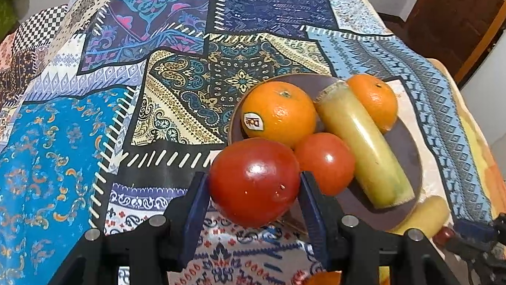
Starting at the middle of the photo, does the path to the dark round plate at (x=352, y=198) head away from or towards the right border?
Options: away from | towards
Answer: towards
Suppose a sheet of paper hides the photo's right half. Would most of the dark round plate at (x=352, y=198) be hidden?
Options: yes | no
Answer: yes
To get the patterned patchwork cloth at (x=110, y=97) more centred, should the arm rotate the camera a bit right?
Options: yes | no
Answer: no
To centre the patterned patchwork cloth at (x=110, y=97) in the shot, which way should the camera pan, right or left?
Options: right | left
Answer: left
